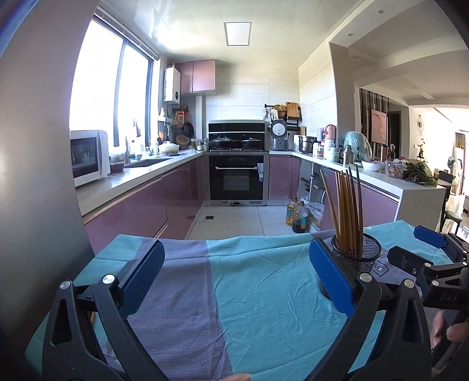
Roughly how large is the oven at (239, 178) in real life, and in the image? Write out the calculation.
Physical size ≈ 78.7 cm
Endpoints: (209, 178), (268, 178)
Apparent size = 268 - 209 = 59 px
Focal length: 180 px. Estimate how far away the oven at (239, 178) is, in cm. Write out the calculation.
Depth = focal length × physical size / apparent size = 180 × 78.7 / 59 = 240.1 cm
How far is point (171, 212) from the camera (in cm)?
126.3
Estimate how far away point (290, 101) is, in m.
2.561
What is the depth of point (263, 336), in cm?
18.0
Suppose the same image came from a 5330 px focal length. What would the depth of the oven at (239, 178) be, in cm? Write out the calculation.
Depth = focal length × physical size / apparent size = 5330 × 78.7 / 59 = 7109.7 cm
